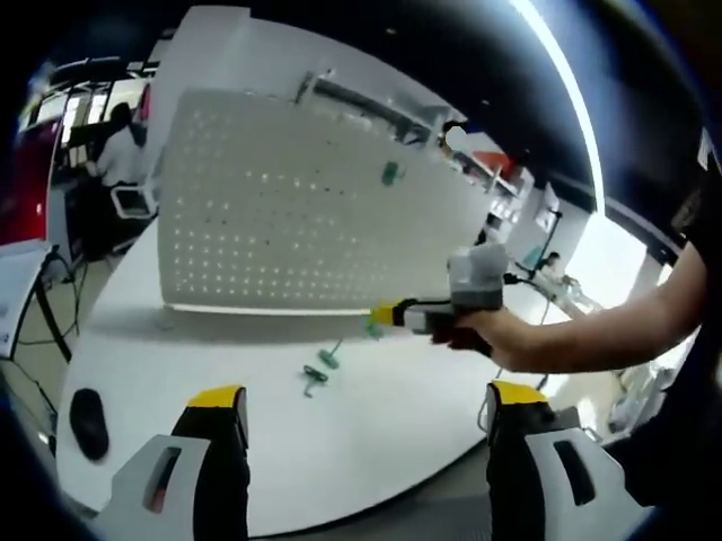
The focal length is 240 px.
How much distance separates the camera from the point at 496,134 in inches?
126.84

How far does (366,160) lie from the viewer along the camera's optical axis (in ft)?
1.208

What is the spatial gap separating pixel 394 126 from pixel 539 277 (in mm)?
2935

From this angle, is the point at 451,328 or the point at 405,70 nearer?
the point at 451,328

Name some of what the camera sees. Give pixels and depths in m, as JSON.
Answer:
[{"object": "pegboard", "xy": [282, 192], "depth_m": 0.338}, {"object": "white table", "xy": [181, 361], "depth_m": 0.268}]

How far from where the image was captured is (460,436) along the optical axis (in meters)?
0.320

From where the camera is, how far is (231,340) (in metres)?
0.351

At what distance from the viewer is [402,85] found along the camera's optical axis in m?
2.438

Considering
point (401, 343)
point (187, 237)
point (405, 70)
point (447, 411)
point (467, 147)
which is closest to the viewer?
point (187, 237)

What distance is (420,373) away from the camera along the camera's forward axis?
0.443 m

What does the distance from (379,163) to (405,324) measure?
26.9cm

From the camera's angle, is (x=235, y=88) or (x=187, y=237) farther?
(x=235, y=88)

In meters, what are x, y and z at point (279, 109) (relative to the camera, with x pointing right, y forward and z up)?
(-0.120, 0.265, 0.234)

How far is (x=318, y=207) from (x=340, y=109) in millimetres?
2635

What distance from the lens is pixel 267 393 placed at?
29.6 cm

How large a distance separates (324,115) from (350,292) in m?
0.350

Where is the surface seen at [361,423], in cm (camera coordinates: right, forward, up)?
(-0.4, 30.6, -21.8)

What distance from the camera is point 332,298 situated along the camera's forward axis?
49.9 cm
